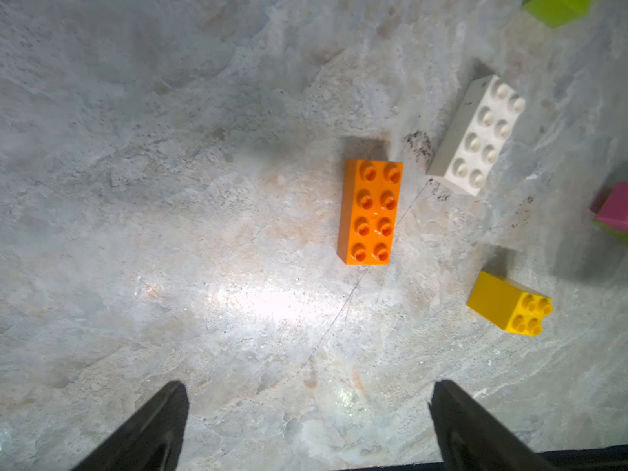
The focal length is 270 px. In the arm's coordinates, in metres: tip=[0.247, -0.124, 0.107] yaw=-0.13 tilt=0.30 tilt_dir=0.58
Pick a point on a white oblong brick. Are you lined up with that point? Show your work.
White oblong brick: pixel (475, 134)
Going straight down, the gripper lands at: (278, 278)
Error right in the picture ≈ 0.128 m
Error up in the picture ≈ 0.090 m
Picture right, in the arm's axes = (cos(yaw), sin(yaw)) = (cos(-0.13), sin(-0.13)) = (0.992, -0.130)
Picture up, in the arm's axes = (-sin(yaw), cos(yaw)) = (0.130, 0.992)
Move = error right · picture right + error up · picture up = 0.128 · (0.992, -0.130) + 0.090 · (0.130, 0.992) = (0.139, 0.073) m
Goal = tip + move = (0.247, -0.124) + (0.139, 0.073) = (0.386, -0.051) m
Length of the move = √(0.139² + 0.073²) = 0.157 m
Lined up (within 0.02 m)? 0.157 ≥ 0.02, so no
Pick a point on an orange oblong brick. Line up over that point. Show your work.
Orange oblong brick: pixel (370, 212)
Going straight down, the gripper lands at: (278, 278)
Error right in the picture ≈ 0.058 m
Error up in the picture ≈ 0.045 m
Picture right, in the arm's axes = (cos(yaw), sin(yaw)) = (cos(-0.13), sin(-0.13)) = (0.992, -0.130)
Picture up, in the arm's axes = (-sin(yaw), cos(yaw)) = (0.130, 0.992)
Move = error right · picture right + error up · picture up = 0.058 · (0.992, -0.130) + 0.045 · (0.130, 0.992) = (0.063, 0.037) m
Goal = tip + move = (0.247, -0.124) + (0.063, 0.037) = (0.310, -0.087) m
Length of the move = √(0.063² + 0.037²) = 0.073 m
Lined up to begin with (within 0.02 m)? 0.073 ≥ 0.02, so no
